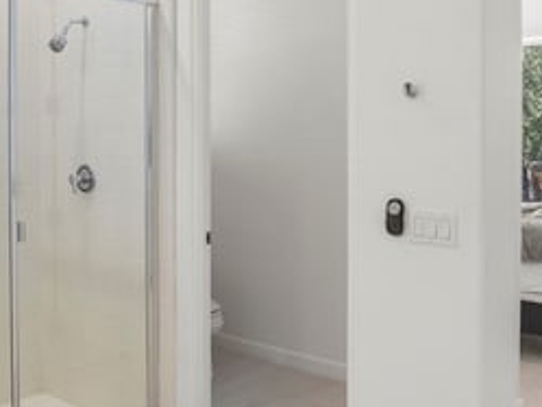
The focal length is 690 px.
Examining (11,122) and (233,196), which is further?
(233,196)

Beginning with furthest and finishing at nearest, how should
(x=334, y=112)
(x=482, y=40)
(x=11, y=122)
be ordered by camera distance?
(x=334, y=112) > (x=11, y=122) > (x=482, y=40)

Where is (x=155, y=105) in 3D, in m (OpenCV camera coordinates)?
(-0.51, -0.43, 2.97)

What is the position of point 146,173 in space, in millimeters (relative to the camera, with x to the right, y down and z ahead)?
(-550, -136, 2994)

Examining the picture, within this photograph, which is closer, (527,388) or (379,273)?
(379,273)

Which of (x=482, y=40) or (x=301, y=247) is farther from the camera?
(x=301, y=247)

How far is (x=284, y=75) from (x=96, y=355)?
1.87m

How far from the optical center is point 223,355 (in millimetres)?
4220

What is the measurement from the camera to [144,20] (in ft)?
9.52

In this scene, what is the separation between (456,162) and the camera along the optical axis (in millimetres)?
2216

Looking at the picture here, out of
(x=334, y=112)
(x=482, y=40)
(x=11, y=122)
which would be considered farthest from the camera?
(x=334, y=112)

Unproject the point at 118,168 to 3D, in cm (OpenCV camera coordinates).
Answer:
(-69, -16, 305)

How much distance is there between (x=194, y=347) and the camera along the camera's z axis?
2.98m

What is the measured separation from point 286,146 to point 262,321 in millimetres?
1035

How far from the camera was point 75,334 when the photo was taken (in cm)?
317

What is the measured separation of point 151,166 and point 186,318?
0.67 meters

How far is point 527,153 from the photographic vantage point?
25.1 ft

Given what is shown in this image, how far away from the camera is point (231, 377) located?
3.83 metres

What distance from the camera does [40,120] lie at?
9.45ft

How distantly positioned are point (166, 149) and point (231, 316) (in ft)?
5.44

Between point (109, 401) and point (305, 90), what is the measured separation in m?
1.94

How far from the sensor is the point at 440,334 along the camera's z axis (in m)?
2.31

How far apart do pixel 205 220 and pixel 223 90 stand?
5.09 feet
